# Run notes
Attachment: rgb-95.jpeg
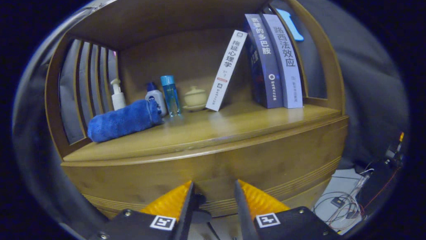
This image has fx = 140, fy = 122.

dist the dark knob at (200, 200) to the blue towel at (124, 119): 221 mm.
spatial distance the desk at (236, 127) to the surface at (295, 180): 127 mm.
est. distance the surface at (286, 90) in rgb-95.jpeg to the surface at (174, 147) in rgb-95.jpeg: 224 mm.
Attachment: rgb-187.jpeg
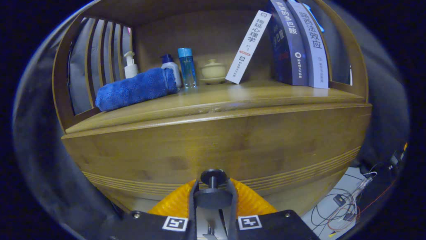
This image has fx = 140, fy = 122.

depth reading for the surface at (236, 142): 118 mm.
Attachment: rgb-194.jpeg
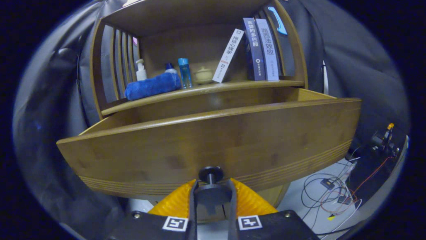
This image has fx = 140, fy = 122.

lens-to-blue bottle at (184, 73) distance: 515 mm.
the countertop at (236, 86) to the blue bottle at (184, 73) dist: 321 mm.
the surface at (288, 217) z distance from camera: 49 mm.
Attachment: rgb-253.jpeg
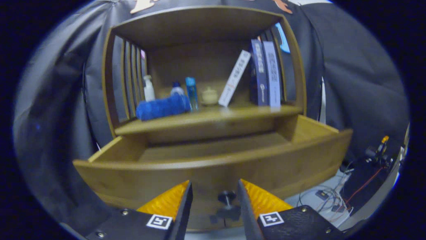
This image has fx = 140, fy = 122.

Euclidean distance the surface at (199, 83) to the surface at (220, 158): 551 mm.
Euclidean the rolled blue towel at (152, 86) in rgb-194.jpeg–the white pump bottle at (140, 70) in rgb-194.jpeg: 220 mm.
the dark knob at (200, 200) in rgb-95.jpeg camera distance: 131 mm.
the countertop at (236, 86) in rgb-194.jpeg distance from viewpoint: 277 mm.
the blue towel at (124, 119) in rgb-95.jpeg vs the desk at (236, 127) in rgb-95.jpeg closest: The desk.
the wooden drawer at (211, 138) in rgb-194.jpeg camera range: 120 mm.
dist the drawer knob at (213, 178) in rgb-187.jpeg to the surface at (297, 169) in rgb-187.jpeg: 104 mm.
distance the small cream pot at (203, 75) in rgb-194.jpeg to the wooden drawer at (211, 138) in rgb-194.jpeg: 441 mm.
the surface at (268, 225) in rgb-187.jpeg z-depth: 47 mm.
